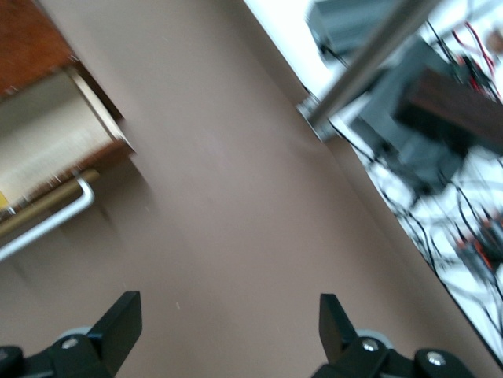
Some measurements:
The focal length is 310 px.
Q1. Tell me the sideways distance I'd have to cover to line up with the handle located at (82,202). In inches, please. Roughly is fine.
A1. Left 9 in

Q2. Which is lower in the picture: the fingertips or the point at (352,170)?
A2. The fingertips

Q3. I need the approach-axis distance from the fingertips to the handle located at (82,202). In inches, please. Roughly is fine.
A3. 11 in

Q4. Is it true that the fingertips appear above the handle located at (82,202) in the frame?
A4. No

